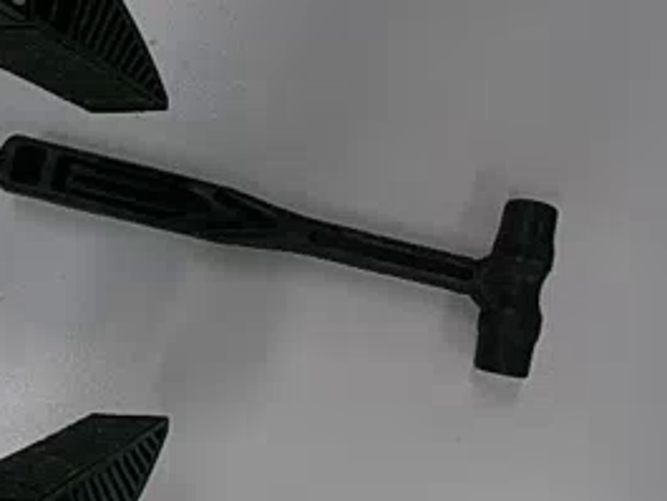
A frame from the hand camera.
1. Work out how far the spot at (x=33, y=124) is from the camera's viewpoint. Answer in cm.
20.6
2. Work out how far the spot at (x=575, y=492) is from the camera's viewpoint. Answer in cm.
22.8
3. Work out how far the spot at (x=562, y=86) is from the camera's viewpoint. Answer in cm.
24.2
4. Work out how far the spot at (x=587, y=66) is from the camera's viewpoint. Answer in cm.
24.5
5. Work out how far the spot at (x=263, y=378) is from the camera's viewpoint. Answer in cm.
21.2
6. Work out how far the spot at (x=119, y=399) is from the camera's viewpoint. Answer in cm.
20.3
